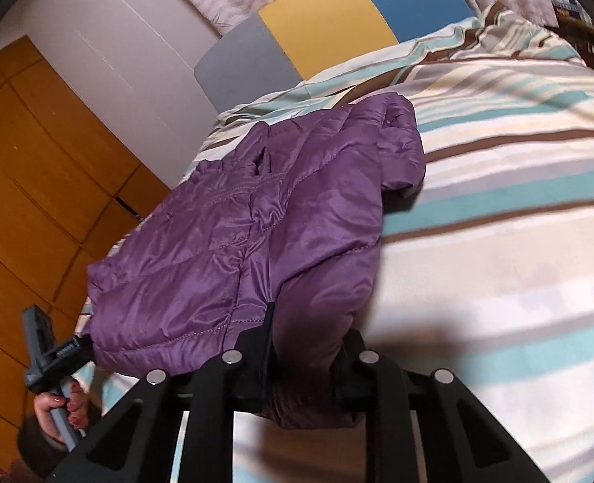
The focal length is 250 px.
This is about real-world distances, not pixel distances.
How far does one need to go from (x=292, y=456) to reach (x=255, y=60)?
1.075 metres

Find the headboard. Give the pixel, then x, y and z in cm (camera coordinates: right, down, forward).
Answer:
(297, 38), at (0.1, -74.3, 69.1)

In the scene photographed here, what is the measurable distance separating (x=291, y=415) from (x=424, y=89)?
38.6 cm

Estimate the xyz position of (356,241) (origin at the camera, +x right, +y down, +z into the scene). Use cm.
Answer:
(3.0, 0.0, 12.4)

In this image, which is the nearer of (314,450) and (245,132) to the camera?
(314,450)

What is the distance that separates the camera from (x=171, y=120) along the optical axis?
4.292ft

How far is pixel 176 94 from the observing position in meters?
1.164

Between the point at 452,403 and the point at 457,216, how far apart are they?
0.468ft

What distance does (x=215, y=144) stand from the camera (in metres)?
0.781

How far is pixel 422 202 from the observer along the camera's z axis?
0.184 m

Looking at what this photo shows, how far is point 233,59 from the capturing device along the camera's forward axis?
0.783 meters

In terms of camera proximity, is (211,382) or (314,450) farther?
(314,450)

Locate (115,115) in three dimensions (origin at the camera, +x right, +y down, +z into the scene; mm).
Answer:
(-1271, -898, 1248)

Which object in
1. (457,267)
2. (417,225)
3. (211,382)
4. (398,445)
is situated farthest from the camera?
(417,225)

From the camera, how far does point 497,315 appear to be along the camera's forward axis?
0.104 meters

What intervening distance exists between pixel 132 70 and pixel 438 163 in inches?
66.72

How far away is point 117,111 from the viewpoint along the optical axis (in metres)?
1.222

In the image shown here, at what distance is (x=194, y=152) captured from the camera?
1.490 meters
